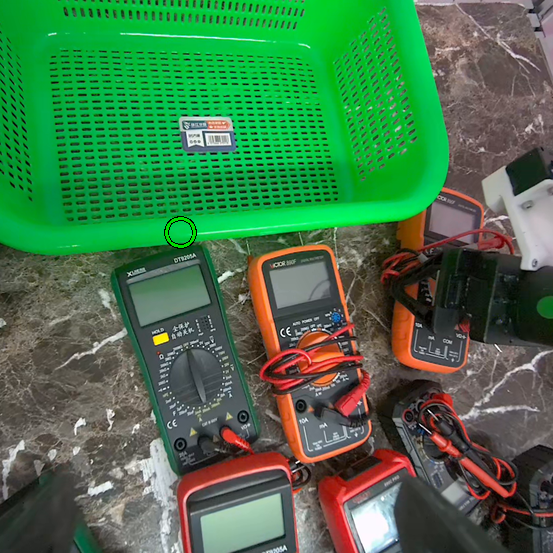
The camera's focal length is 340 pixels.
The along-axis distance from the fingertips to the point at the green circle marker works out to 15.7cm.
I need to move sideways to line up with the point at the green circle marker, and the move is 3.5cm left.
